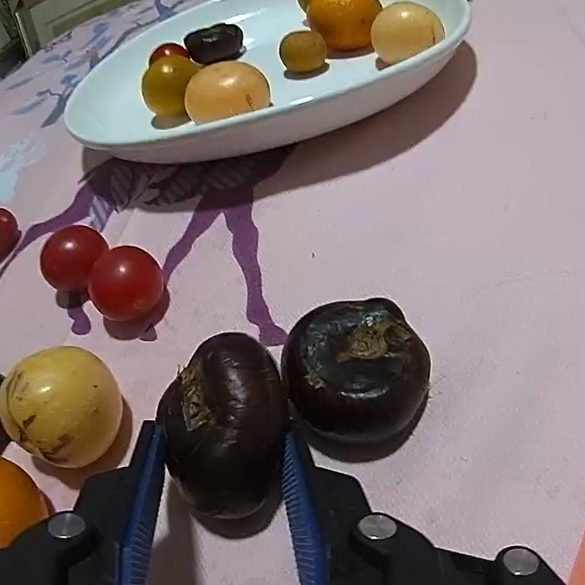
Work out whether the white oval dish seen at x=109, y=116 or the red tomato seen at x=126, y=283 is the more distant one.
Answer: the white oval dish
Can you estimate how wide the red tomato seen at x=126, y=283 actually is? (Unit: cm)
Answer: 2.8cm
